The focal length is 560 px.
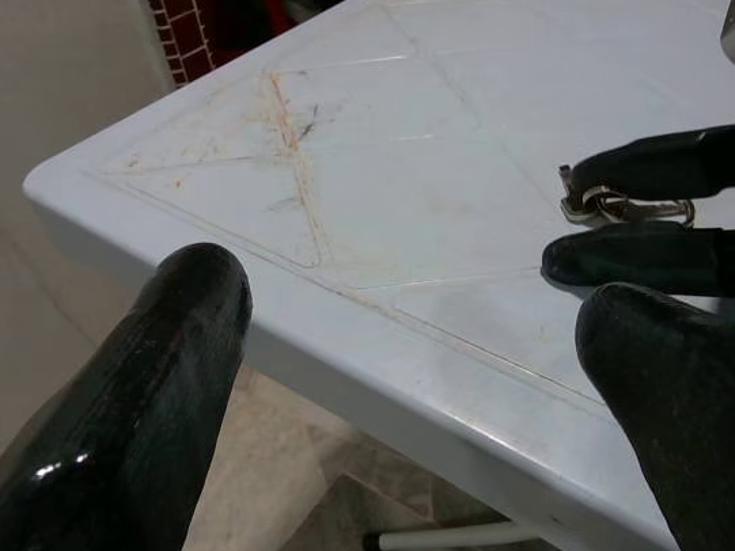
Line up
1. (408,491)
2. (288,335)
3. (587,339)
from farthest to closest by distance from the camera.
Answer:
(408,491), (288,335), (587,339)

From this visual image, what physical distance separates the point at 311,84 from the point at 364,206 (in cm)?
14.2

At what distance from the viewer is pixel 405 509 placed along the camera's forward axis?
88.2 centimetres

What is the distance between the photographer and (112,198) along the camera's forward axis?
0.941 ft

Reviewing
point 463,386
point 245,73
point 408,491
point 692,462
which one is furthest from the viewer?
point 408,491

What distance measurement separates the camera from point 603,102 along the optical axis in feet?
1.012

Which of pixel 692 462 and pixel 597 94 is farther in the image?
pixel 597 94

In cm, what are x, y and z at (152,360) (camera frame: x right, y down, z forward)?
(-2.5, 1.0, 6.7)

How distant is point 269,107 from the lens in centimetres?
34.2

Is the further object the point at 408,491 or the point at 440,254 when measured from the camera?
the point at 408,491

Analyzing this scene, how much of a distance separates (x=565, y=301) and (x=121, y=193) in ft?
0.733

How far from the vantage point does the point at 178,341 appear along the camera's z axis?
7.1 centimetres

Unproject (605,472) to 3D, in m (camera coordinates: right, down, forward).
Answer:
(0.067, 0.056, 0.156)

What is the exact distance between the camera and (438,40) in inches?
15.59

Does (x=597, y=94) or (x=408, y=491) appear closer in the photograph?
(x=597, y=94)

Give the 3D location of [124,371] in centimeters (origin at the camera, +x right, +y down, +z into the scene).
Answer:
(-2.8, 1.1, 6.4)

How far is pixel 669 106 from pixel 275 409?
86.4cm

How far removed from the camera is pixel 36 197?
29.9 centimetres

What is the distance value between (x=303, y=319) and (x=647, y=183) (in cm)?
14.8

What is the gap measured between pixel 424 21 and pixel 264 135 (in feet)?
0.620

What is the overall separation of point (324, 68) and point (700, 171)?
0.255m

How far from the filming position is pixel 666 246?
0.591ft

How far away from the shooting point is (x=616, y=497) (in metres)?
0.151
